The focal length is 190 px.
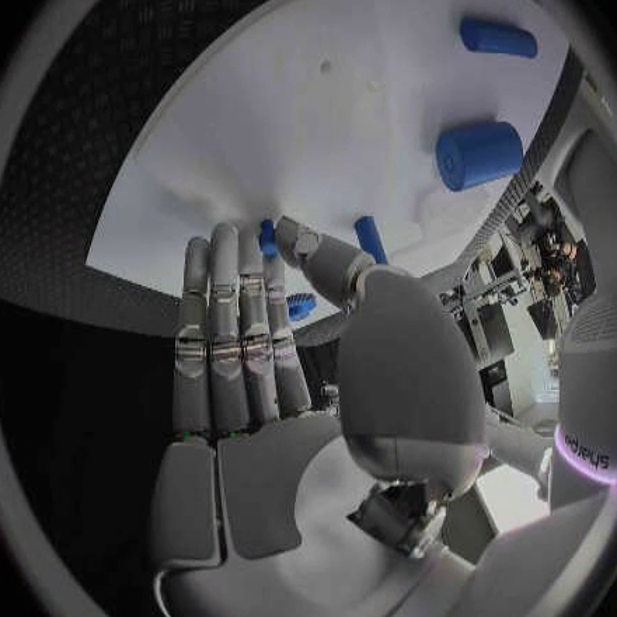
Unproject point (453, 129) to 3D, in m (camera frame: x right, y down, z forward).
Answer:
(0.094, -0.094, 0.078)

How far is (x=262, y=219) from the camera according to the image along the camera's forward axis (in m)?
0.120

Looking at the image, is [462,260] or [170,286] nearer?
[170,286]

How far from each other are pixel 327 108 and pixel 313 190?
4.4 centimetres

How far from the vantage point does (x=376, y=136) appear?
0.085 meters

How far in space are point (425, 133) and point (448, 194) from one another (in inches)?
3.02

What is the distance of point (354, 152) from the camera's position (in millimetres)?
92

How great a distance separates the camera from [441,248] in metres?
0.244

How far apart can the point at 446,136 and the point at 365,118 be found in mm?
59

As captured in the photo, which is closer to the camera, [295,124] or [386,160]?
[295,124]

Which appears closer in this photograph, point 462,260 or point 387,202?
point 387,202

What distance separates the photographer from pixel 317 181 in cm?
10.6

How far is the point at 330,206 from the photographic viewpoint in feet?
0.417

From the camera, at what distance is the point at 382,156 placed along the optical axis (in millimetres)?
97

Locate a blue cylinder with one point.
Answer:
(478, 153)

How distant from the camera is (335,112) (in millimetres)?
71

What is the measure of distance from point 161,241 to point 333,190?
0.123 metres

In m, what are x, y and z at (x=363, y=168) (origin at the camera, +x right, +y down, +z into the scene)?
(0.035, -0.071, 0.104)
